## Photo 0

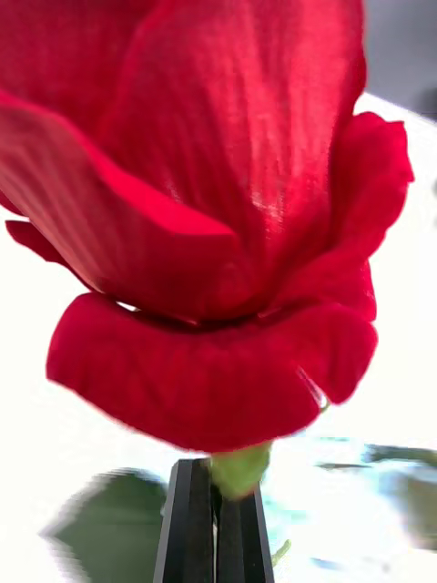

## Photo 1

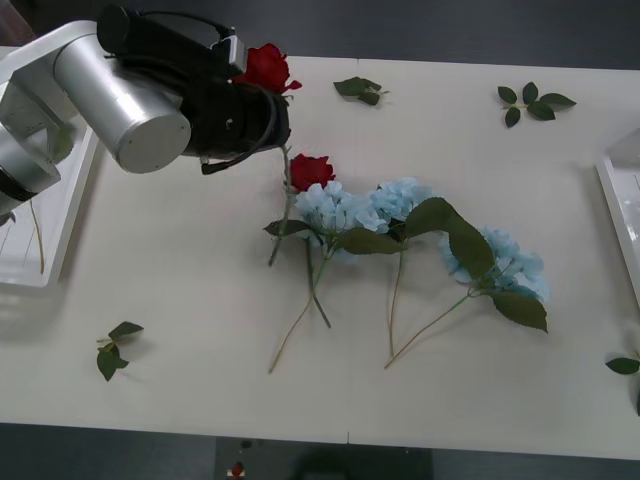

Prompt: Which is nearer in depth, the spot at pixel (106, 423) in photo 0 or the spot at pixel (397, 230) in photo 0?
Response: spot at pixel (106, 423) in photo 0

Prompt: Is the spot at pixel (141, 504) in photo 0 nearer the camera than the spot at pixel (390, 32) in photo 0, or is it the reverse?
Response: spot at pixel (141, 504) in photo 0

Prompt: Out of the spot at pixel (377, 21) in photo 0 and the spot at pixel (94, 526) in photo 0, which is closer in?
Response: spot at pixel (94, 526) in photo 0

